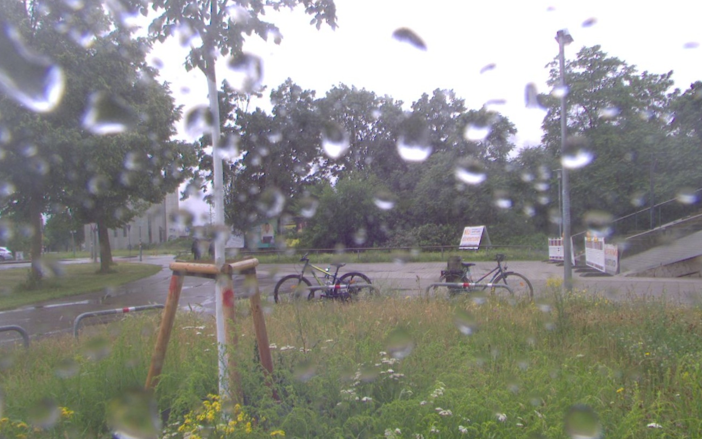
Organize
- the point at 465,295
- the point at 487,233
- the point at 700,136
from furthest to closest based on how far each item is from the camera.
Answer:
1. the point at 700,136
2. the point at 487,233
3. the point at 465,295

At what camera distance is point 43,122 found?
14837 mm

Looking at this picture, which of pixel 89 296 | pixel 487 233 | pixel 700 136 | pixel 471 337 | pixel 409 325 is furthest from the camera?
pixel 700 136

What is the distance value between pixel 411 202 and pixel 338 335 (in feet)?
129

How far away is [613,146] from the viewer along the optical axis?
38.3m

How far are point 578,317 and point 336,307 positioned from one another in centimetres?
363

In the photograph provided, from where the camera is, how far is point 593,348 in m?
5.38

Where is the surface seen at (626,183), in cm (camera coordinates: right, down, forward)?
(1956, -248, 3775)

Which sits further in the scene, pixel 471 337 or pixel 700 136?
pixel 700 136

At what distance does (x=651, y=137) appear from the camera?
38.0 meters

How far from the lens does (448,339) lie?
5476 mm

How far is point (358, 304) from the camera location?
9.08 m

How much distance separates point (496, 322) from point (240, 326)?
11.1 ft

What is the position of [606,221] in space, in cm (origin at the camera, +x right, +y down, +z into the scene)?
(1990, 17, 4122)

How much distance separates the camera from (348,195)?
4149cm

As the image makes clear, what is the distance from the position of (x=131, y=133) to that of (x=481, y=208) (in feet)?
96.5

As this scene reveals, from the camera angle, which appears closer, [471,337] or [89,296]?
[471,337]

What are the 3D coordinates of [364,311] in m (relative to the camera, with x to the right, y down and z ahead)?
(0.20, 1.30, 7.77)

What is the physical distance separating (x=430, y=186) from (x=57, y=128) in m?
30.5

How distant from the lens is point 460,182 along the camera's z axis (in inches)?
1755

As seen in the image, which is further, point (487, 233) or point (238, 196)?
point (238, 196)

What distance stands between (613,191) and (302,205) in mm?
23491

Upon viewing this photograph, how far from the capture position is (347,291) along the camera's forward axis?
8.79 metres
